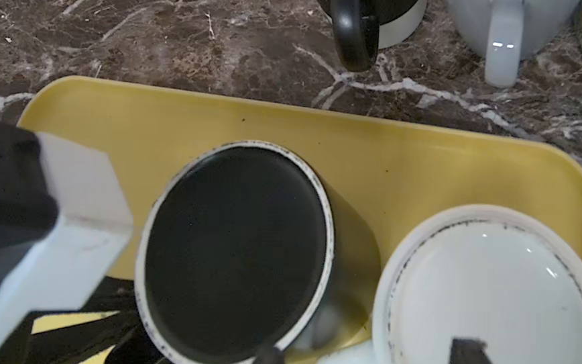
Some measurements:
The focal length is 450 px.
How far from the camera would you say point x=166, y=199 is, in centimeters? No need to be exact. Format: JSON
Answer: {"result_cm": 20}
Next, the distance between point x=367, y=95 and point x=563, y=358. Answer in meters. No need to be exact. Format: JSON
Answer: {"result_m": 0.18}
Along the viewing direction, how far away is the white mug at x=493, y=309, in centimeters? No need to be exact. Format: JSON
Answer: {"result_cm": 15}
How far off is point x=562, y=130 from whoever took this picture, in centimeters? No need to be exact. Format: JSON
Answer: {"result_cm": 24}
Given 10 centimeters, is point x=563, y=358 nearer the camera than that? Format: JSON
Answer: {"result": false}
